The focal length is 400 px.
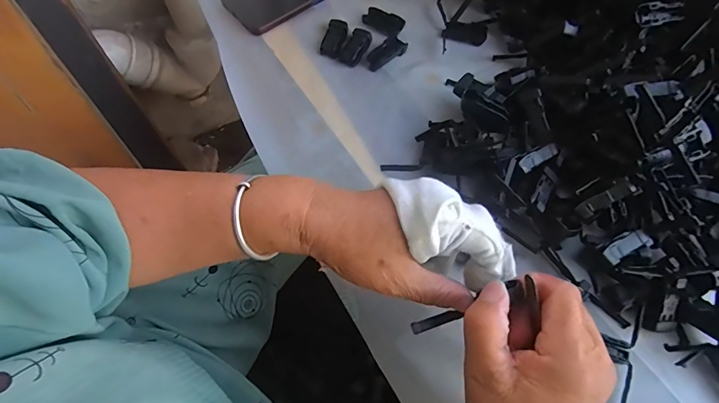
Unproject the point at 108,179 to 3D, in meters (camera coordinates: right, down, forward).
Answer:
(-0.172, -0.015, 0.272)

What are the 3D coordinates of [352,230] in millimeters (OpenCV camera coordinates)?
(-4, 17, 232)

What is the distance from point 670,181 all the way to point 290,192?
0.988 ft

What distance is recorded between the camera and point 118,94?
599 mm

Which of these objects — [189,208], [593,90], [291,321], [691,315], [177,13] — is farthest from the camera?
[177,13]

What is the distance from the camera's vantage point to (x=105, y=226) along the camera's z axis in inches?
9.55

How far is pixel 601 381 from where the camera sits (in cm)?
20.0

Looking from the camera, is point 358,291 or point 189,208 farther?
point 358,291

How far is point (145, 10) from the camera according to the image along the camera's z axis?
0.623 m

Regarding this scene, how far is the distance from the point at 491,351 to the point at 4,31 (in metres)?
0.601

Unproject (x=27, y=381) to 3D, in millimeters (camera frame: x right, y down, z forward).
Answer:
(-146, 80, 175)

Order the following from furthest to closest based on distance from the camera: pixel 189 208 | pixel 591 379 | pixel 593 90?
pixel 593 90, pixel 189 208, pixel 591 379

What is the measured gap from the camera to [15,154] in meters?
0.244

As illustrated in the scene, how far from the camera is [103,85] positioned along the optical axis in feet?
1.899

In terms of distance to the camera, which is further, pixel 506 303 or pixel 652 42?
pixel 652 42

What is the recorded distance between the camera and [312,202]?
24.6 centimetres

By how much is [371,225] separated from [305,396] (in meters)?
0.320

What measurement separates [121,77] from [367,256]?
1.880 ft

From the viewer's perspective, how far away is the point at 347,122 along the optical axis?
0.397 metres

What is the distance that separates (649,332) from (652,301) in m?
0.024

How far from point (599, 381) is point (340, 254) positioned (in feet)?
0.485

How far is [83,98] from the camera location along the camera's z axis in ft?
1.826

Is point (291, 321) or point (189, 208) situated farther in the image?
point (291, 321)
